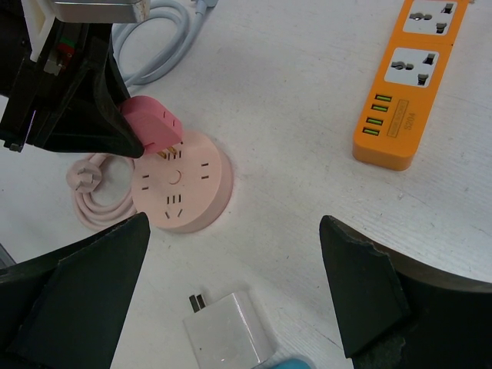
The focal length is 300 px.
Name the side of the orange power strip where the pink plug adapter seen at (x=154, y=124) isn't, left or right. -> right
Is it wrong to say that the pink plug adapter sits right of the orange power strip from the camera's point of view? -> yes
